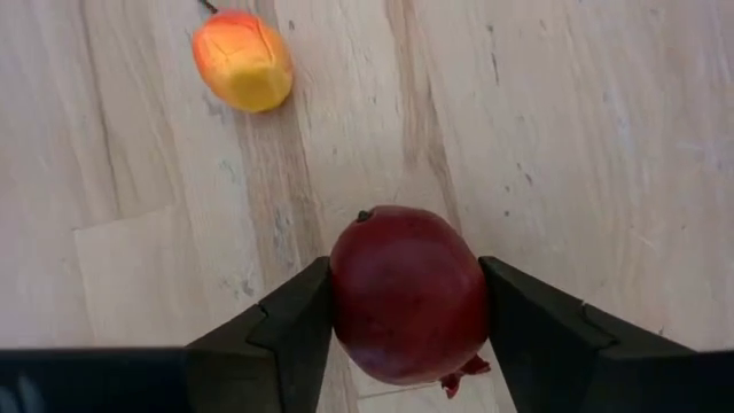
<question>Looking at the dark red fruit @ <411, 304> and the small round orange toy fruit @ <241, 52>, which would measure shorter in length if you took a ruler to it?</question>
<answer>the small round orange toy fruit</answer>
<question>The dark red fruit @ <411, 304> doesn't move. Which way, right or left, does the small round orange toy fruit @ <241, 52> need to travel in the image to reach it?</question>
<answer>right</answer>
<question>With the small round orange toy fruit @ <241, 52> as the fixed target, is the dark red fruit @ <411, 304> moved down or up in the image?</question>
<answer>up</answer>
